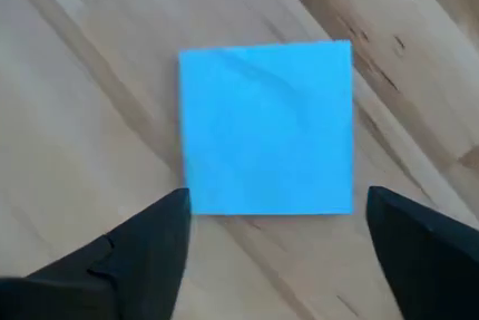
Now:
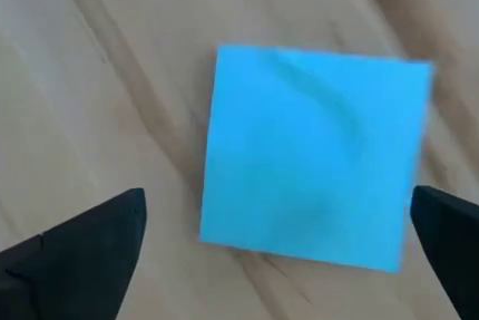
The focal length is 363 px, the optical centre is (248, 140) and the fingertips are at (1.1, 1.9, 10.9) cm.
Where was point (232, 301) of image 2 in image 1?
[222, 258]
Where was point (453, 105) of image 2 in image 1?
[373, 72]
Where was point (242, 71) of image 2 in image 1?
[202, 70]
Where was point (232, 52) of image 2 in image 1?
[192, 56]
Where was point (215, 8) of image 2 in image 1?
[173, 22]
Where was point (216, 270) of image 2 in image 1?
[206, 234]
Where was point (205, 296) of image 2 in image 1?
[201, 258]
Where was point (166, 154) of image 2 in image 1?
[149, 146]
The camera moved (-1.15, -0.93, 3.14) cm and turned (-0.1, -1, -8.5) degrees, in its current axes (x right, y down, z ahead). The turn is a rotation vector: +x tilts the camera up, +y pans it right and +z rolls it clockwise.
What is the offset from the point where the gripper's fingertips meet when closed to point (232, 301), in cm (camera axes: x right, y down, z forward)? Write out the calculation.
In image 1: (222, 258)
Lens distortion: small
Without the rotation = (222, 258) rotated by (0.1, 1, 8.5) degrees = (211, 252)
Shift in y = 252 - 301 = -49 px
Pixels from centre = 252 - 140 = 112 px
Depth = (focal length * move down - pixels from centre * move ahead) / shift = (363 * (-0.93) - 112 * 3.14) / (-49) = (-337.59 - 351.68) / (-49) = -689.27 / (-49) = 14.1 cm
Right of the camera = (x - centre x) * depth / focal length = (232 - 248) * 14.1 / 363 = -0.6 cm
Down from the camera = (y - centre y) * depth / focal length = (301 - 140) * 14.1 / 363 = 6.3 cm
From the fingertips = (right, down, depth) - fingertips = (-0.6, 6.3, 14.1) - (1.1, 1.9, 10.9) = (-1.7, 4.4, 3.2) cm
Is that point where the fingertips would close? no
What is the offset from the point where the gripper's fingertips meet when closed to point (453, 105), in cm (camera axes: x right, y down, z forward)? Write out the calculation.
In image 1: (373, 72)
Lens distortion: small
Without the rotation = (373, 72) rotated by (0.1, 1, 8.5) degrees = (389, 91)
Shift in x = 389 - 453 = -64 px
Pixels from centre = 389 - 248 = 141 px
Depth = (focal length * move right - pixels from centre * move ahead) / shift = (363 * (-1.15) - 141 * 3.14) / (-64) = (-417.45 - 442.74) / (-64) = -860.19 / (-64) = 13.4 cm
Right of the camera = (x - centre x) * depth / focal length = (453 - 248) * 13.4 / 363 = 7.6 cm
Down from the camera = (y - centre y) * depth / focal length = (105 - 140) * 13.4 / 363 = -1.3 cm
From the fingertips = (right, down, depth) - fingertips = (7.6, -1.3, 13.4) - (1.1, 1.9, 10.9) = (6.5, -3.2, 2.5) cm
Is that point where the fingertips would close? no
